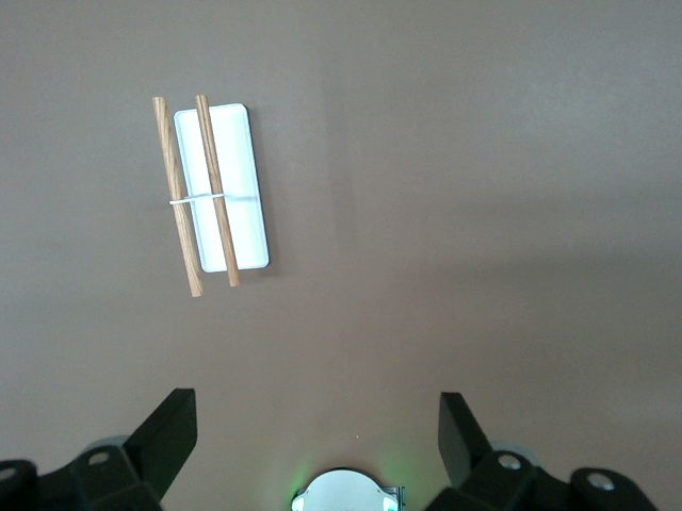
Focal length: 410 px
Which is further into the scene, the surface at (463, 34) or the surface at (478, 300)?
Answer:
the surface at (478, 300)
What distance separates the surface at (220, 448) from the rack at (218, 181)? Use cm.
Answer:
48.4 centimetres
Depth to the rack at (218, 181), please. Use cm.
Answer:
52.0 centimetres
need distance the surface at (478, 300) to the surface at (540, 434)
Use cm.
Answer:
26.4 centimetres
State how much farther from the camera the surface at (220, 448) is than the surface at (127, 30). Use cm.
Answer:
15.6 centimetres
